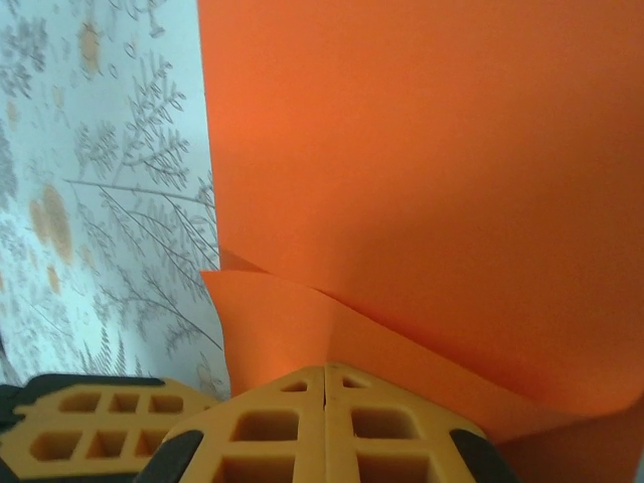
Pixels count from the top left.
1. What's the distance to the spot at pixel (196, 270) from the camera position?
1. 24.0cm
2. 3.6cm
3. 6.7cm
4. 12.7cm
4
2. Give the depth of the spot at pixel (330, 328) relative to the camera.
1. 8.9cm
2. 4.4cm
1
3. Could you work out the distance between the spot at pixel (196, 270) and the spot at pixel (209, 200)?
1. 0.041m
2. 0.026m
2
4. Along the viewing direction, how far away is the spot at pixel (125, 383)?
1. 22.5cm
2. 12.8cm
2
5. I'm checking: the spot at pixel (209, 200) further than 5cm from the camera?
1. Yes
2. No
1
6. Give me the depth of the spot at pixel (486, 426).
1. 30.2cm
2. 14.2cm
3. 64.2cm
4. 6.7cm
4
